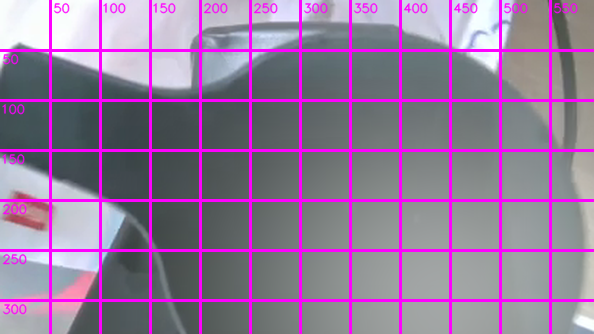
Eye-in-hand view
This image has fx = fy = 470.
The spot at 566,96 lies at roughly 24 centimeters from the camera.
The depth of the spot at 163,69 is 22 centimeters.
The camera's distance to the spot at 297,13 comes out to 24 centimeters.
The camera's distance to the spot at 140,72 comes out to 22 centimeters.
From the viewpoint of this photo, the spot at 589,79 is 24 centimeters away.
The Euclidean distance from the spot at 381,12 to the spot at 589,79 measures 11 centimeters.
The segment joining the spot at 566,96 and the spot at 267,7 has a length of 15 centimeters.
